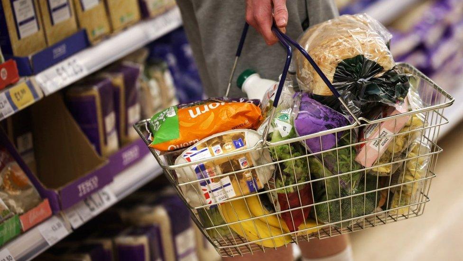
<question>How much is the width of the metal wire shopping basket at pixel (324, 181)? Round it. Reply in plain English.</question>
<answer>Roughly 0.4 metres.</answer>
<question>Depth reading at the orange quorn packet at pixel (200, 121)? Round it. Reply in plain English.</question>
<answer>Approximately 1.2 metres.</answer>
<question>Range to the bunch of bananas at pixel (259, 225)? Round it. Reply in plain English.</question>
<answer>Approximately 1.2 metres.</answer>
